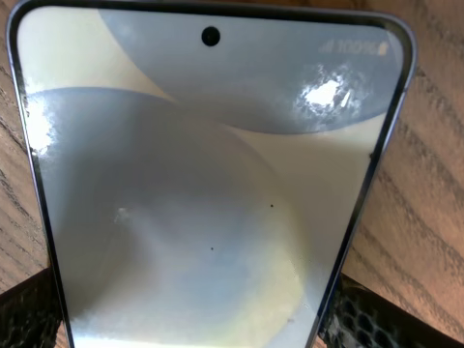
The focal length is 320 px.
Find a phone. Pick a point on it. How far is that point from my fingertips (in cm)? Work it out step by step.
Where the fingertips would meet: at (192, 285), depth ~ 9.5 cm
Phone: at (210, 110), depth ~ 6.5 cm
Ahead = object depth - fingertip depth = 6.5 - 9.5 = -3.0 cm
Right of the fingertips ~ 0.4 cm
Down from the fingertips ~ -4.7 cm
Distance = sqrt(ahead**2 + right**2 + down**2) = sqrt((-3.0)**2 + 0.4**2 + (-4.7)**2) = 5.6 cm
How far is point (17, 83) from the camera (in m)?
0.065
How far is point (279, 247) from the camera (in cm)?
7.9
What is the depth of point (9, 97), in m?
0.071
